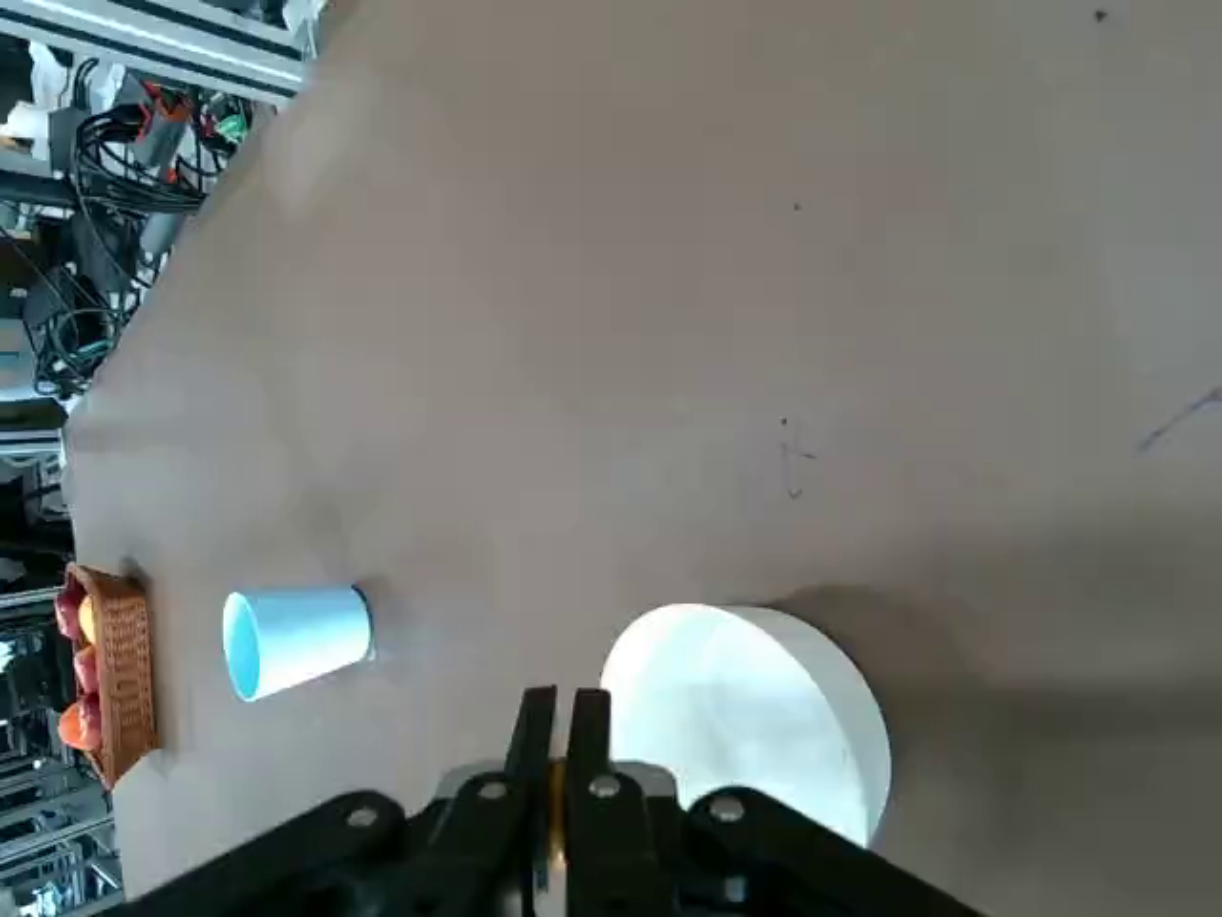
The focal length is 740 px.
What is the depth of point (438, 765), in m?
0.497
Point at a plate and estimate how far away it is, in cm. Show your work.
Position in the image: (755, 715)
Opposite edges: (600, 681), (889, 743)
Size in the image = √((889 - 600)² + (743 - 681)²) = 296 px
True size ≈ 11.3 cm
Distance from the camera = focal length · true size / size in the image = 740 · 11.3 / 296 = 28.2 cm
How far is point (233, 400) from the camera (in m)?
0.715
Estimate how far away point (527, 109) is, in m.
0.384
